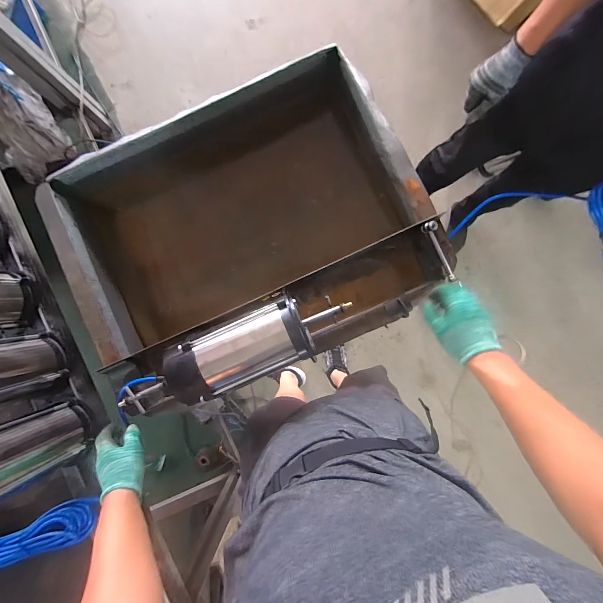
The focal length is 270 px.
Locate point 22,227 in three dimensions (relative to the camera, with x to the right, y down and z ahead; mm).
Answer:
(-640, -169, 626)

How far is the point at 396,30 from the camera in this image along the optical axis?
1.269m

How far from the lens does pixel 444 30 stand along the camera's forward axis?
3.986ft

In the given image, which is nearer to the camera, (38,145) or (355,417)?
(355,417)

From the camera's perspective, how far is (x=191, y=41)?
1.326m

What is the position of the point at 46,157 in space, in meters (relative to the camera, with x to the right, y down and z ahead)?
(-1.171, -0.663, 1.252)

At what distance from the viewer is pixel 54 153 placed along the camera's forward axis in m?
1.218

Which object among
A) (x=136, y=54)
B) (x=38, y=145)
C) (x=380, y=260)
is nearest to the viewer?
(x=380, y=260)

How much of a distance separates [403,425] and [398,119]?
1.474 m

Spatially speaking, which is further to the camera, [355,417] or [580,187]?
[580,187]

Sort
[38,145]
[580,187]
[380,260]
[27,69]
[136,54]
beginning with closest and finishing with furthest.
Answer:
[380,260], [580,187], [27,69], [38,145], [136,54]

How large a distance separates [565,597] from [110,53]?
82.06 inches

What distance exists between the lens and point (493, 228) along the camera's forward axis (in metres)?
1.235

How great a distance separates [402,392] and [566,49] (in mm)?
1219

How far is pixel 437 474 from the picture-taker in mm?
331

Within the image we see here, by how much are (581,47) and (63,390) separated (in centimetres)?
124.7

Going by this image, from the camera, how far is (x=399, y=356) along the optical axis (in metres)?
1.309

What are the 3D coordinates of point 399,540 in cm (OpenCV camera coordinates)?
(7.7, 18.9, 21.6)

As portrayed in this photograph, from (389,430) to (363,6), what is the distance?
1749 mm

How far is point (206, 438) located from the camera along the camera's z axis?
134.0cm

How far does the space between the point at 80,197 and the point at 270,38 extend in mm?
1296

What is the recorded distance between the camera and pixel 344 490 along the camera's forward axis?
281 millimetres
